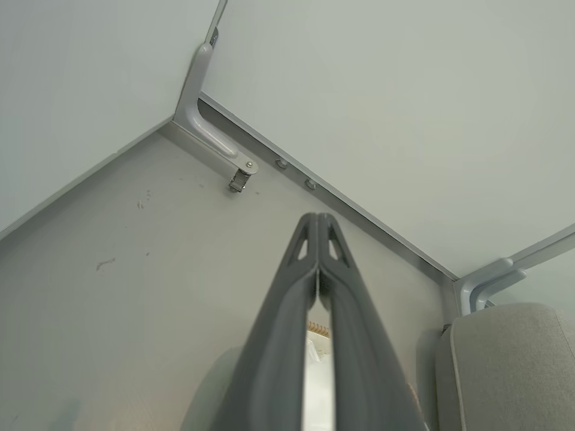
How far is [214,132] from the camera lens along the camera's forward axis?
596 mm

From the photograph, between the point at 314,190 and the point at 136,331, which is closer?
the point at 136,331

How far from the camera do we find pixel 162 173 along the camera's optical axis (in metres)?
0.590

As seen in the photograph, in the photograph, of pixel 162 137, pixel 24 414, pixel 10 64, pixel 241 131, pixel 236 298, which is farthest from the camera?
pixel 241 131

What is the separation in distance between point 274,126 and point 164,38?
321mm

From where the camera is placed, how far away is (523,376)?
0.451 m

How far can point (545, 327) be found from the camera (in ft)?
1.578

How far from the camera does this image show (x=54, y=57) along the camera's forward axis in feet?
0.833

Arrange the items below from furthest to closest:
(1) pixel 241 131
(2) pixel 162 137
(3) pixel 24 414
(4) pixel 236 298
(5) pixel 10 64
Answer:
(1) pixel 241 131, (2) pixel 162 137, (4) pixel 236 298, (3) pixel 24 414, (5) pixel 10 64

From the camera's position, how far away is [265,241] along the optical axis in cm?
63.2

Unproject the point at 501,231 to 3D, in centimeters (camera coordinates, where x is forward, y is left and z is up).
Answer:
(69.5, -53.3, -4.1)

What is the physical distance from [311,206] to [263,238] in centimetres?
20.0

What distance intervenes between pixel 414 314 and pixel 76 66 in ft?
2.676

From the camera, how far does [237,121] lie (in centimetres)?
69.4

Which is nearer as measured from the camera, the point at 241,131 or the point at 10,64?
the point at 10,64

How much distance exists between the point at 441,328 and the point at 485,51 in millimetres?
676

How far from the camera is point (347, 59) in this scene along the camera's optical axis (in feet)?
1.774

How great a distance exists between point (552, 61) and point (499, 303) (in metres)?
0.690

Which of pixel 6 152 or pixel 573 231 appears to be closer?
pixel 6 152

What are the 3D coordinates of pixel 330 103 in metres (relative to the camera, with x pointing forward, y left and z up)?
(0.605, -0.091, 0.234)

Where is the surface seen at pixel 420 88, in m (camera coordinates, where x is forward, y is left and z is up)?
(0.538, -0.253, 0.242)

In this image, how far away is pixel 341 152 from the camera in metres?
0.676

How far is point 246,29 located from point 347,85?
0.221 m
